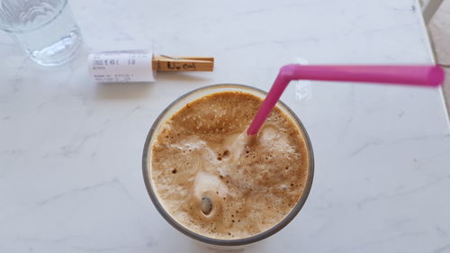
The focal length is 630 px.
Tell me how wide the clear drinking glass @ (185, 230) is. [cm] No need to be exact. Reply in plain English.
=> The clear drinking glass @ (185, 230) is roughly 9cm across.
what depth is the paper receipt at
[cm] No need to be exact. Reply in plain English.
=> The distance from the camera to the paper receipt is 39cm.
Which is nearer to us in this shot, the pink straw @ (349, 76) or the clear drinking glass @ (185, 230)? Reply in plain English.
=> Of the pink straw @ (349, 76) and the clear drinking glass @ (185, 230), the one in front from the camera's view is the pink straw.
